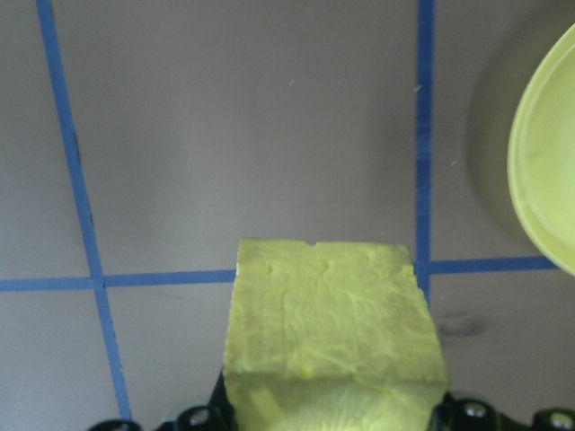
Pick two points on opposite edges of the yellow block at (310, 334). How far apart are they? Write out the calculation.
True span ≈ 6.1 cm
Edge pixels: (226, 334), (436, 334)
Span in the image = 436 − 226 = 210 px
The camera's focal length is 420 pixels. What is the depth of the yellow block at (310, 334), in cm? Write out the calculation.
Distance from the camera = focal length × true span / span in the image = 420 × 6.1 / 210 = 12.2 cm
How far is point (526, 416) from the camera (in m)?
0.316
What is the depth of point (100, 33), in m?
0.270
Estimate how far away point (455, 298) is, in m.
0.296
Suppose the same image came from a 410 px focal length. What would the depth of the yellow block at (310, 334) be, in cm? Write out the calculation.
Distance from the camera = focal length × true span / span in the image = 410 × 6.1 / 210 = 11.9 cm
